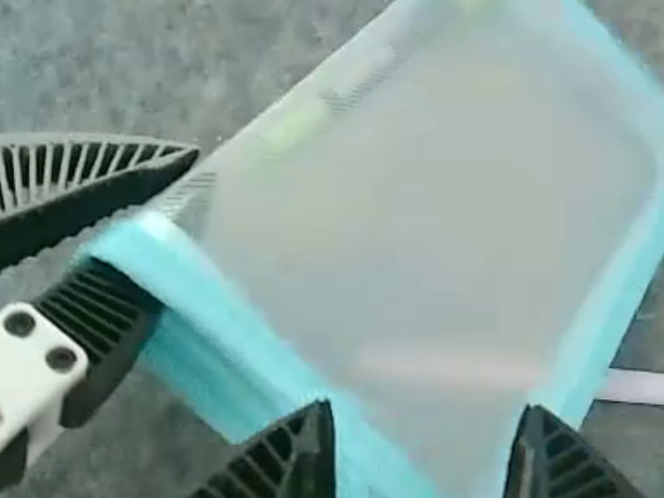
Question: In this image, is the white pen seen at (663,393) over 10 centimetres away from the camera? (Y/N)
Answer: Y

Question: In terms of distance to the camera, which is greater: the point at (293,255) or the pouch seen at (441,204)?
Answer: the pouch seen at (441,204)

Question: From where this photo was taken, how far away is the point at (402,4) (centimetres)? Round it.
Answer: 27 centimetres

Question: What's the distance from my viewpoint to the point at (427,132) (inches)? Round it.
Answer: 10 inches

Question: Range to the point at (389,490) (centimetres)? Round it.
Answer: 18 centimetres

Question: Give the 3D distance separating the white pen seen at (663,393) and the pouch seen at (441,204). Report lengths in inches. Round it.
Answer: 5 inches

